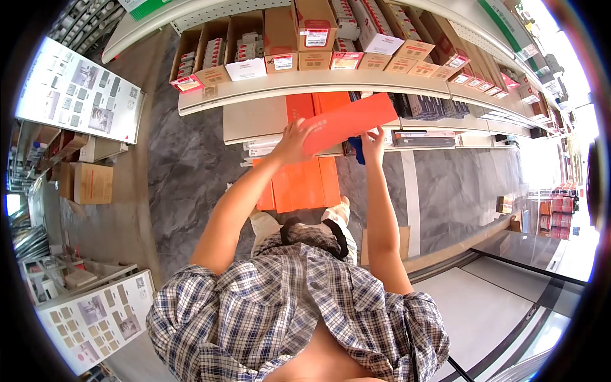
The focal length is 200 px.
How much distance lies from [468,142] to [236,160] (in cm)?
215.5

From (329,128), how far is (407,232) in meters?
1.375

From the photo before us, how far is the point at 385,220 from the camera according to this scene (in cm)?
42.3

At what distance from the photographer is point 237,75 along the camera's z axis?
0.441 meters

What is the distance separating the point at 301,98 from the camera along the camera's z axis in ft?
2.353

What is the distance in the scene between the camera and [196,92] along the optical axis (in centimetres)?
45.6

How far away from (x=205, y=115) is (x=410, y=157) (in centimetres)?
178.6

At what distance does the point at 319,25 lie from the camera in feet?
1.022

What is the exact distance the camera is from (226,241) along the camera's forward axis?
302 millimetres

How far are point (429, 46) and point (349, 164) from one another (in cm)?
110.6

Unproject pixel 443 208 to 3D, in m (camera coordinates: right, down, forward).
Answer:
(1.332, 0.232, 1.518)

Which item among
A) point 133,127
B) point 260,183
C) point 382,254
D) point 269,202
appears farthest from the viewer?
point 133,127

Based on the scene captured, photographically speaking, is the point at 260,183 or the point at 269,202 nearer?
the point at 260,183

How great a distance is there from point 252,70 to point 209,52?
14.6 centimetres

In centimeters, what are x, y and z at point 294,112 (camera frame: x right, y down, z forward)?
(-3.8, -27.3, 70.5)

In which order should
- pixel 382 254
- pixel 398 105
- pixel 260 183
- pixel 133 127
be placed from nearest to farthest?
pixel 382 254, pixel 260 183, pixel 398 105, pixel 133 127

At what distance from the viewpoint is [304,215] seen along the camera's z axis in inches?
57.15

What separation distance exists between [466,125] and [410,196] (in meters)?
0.833

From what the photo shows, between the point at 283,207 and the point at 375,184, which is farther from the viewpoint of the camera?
the point at 283,207

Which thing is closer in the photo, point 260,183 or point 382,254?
point 382,254

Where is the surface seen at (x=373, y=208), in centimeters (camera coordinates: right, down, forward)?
(16.7, 5.8, 45.0)

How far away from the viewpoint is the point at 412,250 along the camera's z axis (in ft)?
4.830

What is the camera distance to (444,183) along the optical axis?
151.1 cm
